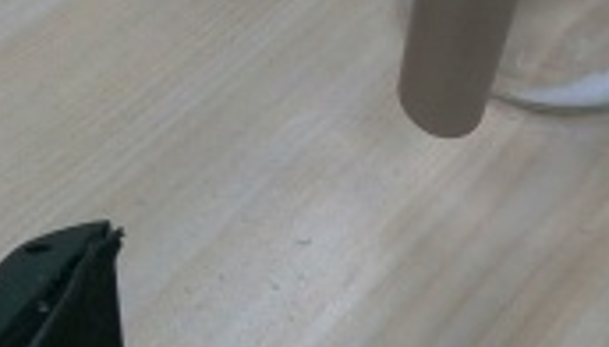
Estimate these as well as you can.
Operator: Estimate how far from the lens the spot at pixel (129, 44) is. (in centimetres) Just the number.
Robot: 19.6
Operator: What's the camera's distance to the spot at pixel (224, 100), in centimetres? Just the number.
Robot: 18.5
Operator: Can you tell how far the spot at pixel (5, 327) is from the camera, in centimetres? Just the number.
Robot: 7.2
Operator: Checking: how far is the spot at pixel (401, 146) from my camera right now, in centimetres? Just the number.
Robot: 17.7
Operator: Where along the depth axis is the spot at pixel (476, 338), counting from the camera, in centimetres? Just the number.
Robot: 14.8
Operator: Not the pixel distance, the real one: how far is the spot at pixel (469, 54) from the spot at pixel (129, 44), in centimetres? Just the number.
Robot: 9.7
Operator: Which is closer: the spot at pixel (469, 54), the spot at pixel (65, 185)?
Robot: spot at pixel (469, 54)
